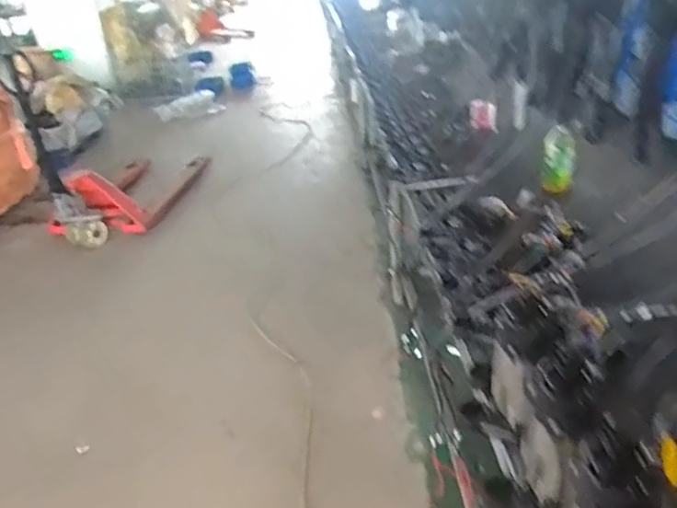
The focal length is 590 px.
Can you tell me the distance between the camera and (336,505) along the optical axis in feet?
7.27

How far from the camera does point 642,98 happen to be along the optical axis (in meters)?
1.13

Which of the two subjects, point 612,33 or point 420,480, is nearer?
point 612,33

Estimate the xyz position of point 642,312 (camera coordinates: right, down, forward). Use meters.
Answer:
(0.646, 0.124, 1.254)

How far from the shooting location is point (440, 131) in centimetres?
246.8

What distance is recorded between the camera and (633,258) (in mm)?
1077

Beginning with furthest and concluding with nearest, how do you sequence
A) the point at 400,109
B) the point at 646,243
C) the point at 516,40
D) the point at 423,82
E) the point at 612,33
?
the point at 423,82 > the point at 400,109 > the point at 516,40 > the point at 612,33 > the point at 646,243

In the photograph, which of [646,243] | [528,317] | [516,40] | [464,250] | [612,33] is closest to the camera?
[528,317]

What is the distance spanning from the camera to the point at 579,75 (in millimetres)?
1296

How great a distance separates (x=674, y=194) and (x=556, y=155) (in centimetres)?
83.9

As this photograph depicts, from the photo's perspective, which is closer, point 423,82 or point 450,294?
point 450,294

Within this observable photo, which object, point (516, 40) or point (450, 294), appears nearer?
point (450, 294)

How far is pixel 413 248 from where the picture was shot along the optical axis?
2608mm

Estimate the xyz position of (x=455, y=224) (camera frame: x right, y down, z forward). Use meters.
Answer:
(0.327, -0.083, 1.644)

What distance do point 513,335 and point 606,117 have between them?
63.5 cm

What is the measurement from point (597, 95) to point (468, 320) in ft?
1.84

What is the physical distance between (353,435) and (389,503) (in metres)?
0.28

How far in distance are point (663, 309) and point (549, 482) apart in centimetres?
60.4

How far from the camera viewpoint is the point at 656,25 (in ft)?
3.49

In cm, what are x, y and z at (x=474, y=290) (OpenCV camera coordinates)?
(30.5, 8.2, 132.6)

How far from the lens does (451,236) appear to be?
64.94 inches

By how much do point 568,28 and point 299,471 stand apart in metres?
1.80

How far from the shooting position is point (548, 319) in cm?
93.7
